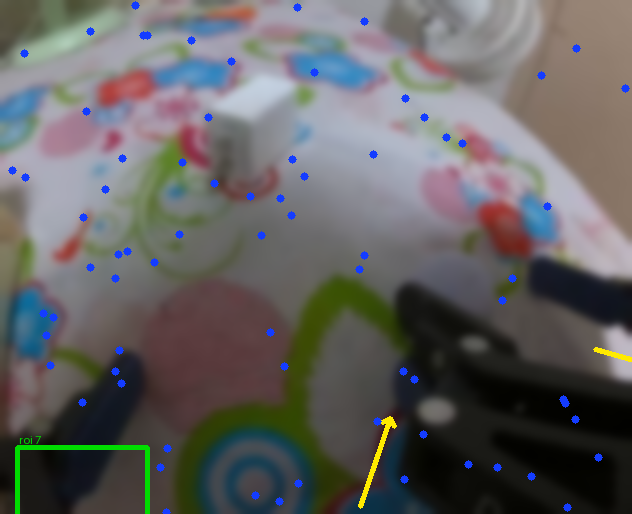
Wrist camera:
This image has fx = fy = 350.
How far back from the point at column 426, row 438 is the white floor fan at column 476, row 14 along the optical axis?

~46.1 cm

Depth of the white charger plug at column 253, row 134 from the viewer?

~14.5 cm

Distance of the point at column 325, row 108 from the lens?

~21.7 cm

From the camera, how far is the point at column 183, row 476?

~9.2 cm

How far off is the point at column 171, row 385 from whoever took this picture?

~10.9 cm

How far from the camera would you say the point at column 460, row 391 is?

~6.7 cm

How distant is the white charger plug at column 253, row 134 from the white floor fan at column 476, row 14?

~66.1 cm

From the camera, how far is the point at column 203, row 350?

~11.8 cm

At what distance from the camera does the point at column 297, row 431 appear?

~10.6 cm

